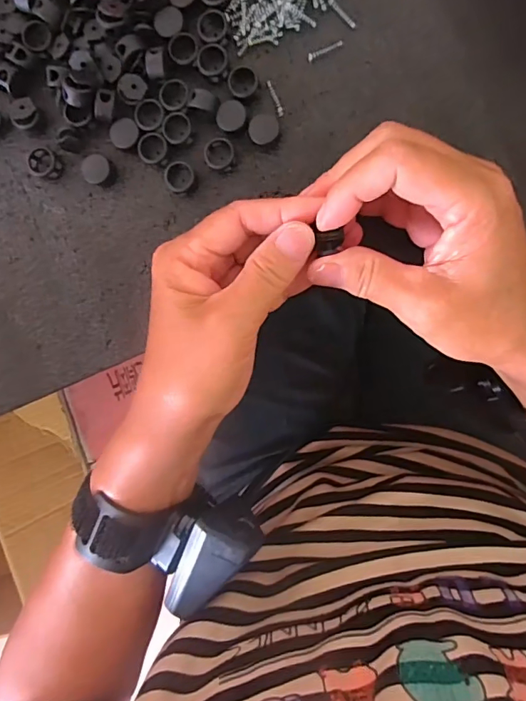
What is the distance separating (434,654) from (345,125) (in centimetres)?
26.2

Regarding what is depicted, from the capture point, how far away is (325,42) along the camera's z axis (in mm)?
251

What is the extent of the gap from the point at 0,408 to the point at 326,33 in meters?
0.285

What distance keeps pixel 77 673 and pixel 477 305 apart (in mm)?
274

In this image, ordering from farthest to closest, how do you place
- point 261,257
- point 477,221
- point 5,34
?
1. point 5,34
2. point 261,257
3. point 477,221

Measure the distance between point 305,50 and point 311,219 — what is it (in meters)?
0.115

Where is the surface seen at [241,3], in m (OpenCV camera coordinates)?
(-0.012, -0.191, 0.249)

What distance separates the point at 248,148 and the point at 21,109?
132mm

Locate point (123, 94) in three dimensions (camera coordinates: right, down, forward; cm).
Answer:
(-7.8, -14.3, 25.3)

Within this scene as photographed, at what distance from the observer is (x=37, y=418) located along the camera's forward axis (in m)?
0.522

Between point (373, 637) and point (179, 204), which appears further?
point (179, 204)

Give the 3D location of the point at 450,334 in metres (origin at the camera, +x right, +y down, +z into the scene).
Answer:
(0.081, -0.008, 0.204)

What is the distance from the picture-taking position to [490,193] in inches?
7.20

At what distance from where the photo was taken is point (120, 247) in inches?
10.68

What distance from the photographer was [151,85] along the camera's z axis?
25.3cm

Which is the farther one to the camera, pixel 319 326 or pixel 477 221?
pixel 319 326

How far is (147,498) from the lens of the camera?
0.781 ft

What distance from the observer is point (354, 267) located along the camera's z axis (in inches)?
8.32

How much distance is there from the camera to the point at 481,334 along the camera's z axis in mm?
204

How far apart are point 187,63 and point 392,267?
0.535 ft

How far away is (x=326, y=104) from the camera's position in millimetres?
255

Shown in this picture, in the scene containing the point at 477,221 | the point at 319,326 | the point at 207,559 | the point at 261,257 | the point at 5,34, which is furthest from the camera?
the point at 319,326

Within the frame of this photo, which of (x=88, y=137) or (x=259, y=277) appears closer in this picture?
(x=259, y=277)
